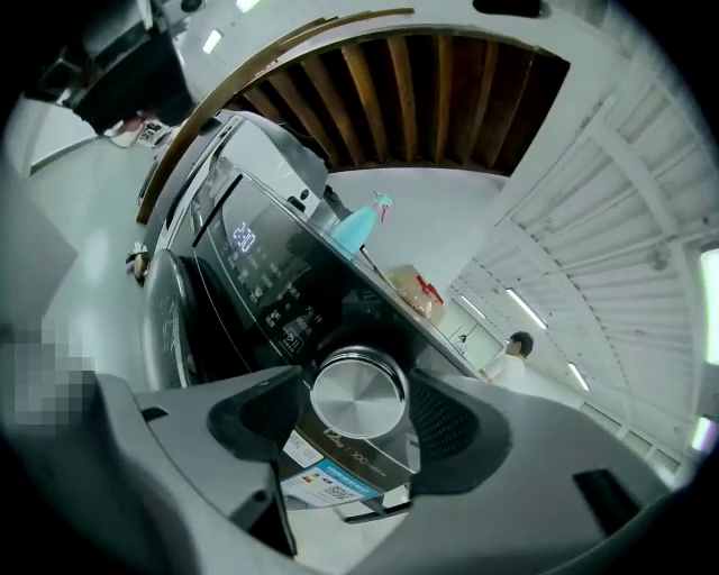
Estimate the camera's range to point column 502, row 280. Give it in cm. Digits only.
335.2
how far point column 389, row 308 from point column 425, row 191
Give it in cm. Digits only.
185.9
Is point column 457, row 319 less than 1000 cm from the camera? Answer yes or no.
yes
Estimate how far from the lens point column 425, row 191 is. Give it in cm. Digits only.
154.7
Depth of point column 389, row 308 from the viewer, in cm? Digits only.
11.5
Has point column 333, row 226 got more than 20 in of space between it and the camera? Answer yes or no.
yes
